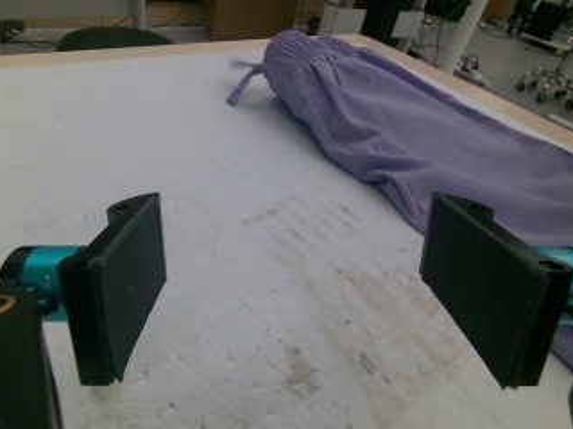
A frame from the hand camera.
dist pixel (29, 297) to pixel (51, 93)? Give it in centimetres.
28.5cm
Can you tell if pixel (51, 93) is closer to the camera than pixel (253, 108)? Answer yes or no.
yes
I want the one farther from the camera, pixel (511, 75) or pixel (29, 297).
pixel (511, 75)
